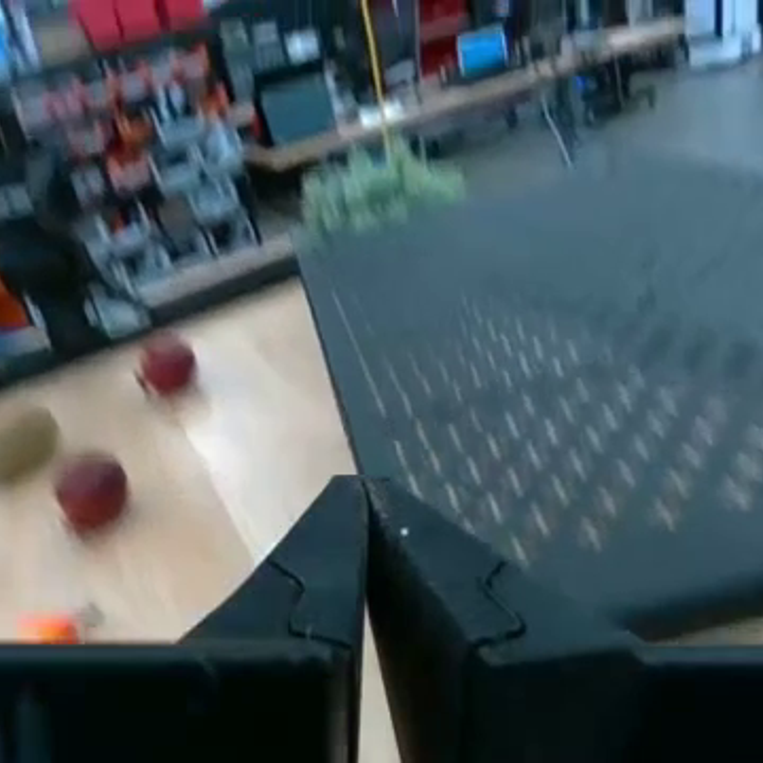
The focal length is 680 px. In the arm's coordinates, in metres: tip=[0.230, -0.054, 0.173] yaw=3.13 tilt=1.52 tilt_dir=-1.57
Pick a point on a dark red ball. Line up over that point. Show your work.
Dark red ball: at (92, 484)
Spot straight below the gripper: (415, 691)
Error right in the picture ≈ -0.184 m
Error up in the picture ≈ 0.282 m
Picture right, in the arm's axes = (cos(yaw), sin(yaw)) = (cos(3.13), sin(3.13)) = (-1.000, 0.012)
Picture up, in the arm's axes = (-sin(yaw), cos(yaw)) = (-0.012, -1.000)
Move = error right * picture right + error up * picture up = -0.184 * (-1.000, 0.012) + 0.282 * (-0.012, -1.000) = (0.181, -0.284) m
New position = tip + move = (0.230, -0.054) + (0.181, -0.284) = (0.411, -0.338) m
Distance to move = sqrt(0.181^2 + (-0.284)^2) = 0.337 m
Already lined up (within 0.02 m)? 0.337 >= 0.02, so no
